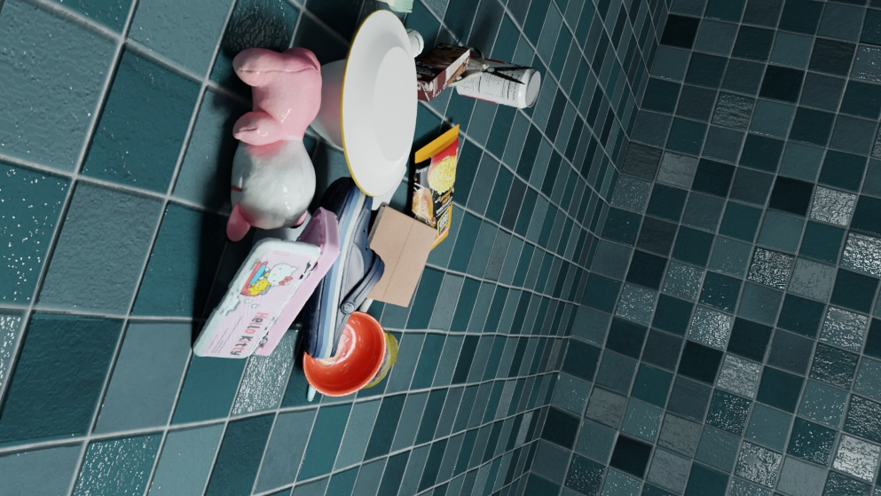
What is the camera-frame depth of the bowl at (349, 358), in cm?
116.9
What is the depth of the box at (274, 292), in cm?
91.8
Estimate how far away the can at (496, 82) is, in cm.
138.2
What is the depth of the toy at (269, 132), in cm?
89.0
